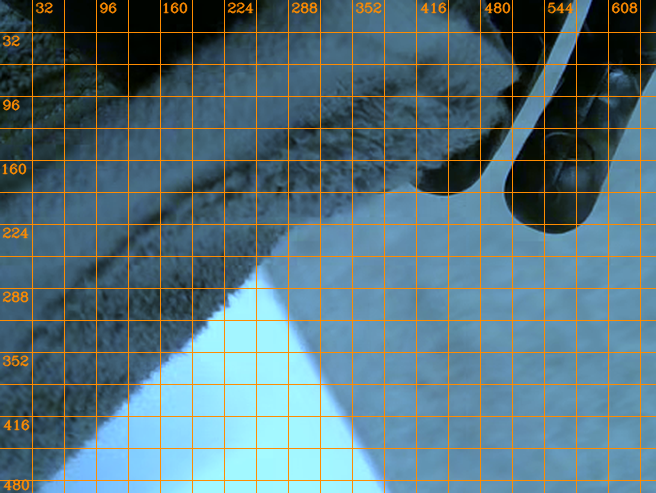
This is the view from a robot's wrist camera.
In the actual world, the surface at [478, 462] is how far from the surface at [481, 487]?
3.0 centimeters
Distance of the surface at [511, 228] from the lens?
61.0 centimeters
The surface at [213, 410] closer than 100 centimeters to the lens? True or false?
True
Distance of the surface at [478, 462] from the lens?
65.4 centimeters
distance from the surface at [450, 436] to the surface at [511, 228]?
24.5 centimeters
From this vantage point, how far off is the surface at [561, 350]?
60.5 centimeters
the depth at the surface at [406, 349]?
67.4 centimeters
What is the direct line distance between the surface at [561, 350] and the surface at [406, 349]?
16.8 centimeters
